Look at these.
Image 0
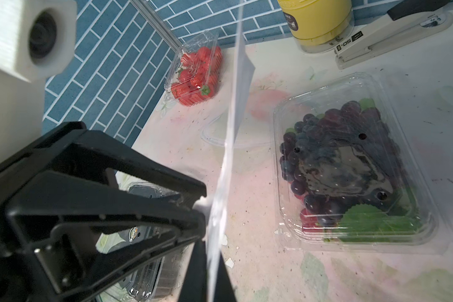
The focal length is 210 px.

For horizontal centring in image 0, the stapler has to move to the left.
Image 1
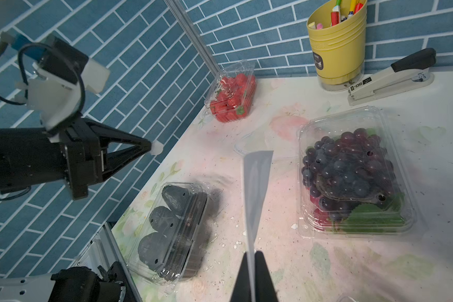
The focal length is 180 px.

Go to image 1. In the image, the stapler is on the right.
